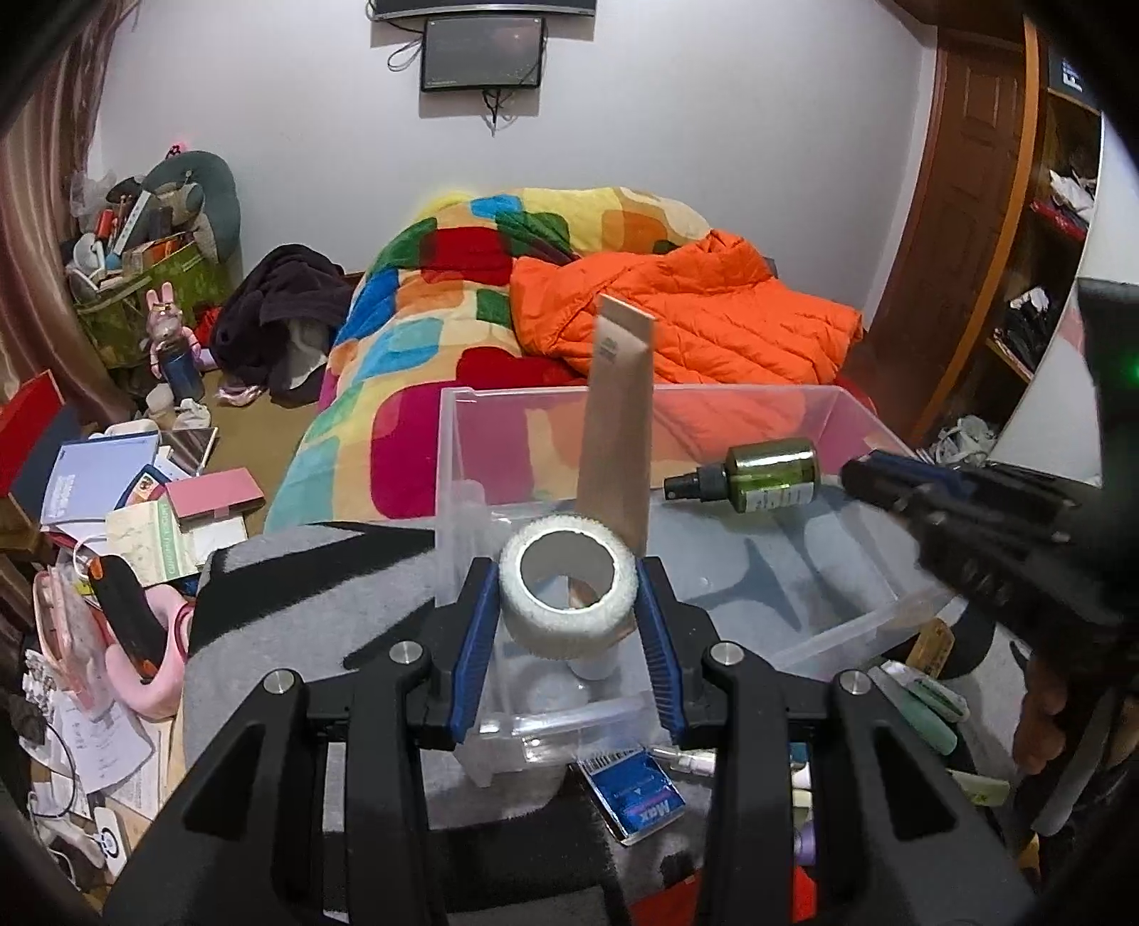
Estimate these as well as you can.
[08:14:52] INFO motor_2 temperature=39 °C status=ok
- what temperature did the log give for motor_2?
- 39 °c
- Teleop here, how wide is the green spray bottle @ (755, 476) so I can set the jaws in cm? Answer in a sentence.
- Side to side, the width of the green spray bottle @ (755, 476) is about 3.9 centimetres.
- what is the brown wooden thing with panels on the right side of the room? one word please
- door
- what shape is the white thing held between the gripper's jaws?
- it's a round ring with a hole through the middle.
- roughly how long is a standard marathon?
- about 42 kilometres
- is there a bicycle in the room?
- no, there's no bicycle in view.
